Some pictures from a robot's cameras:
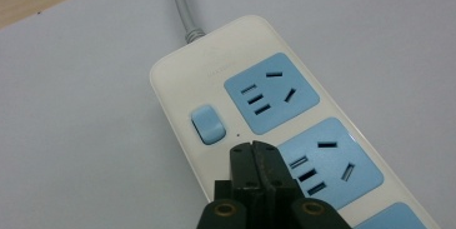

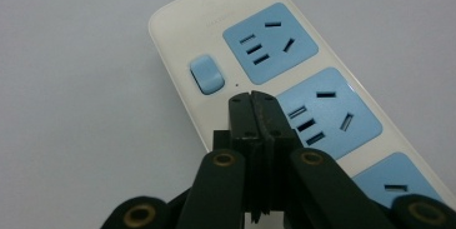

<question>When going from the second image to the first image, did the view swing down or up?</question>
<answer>up</answer>
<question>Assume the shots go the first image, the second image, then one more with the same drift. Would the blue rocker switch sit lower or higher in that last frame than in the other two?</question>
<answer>higher</answer>
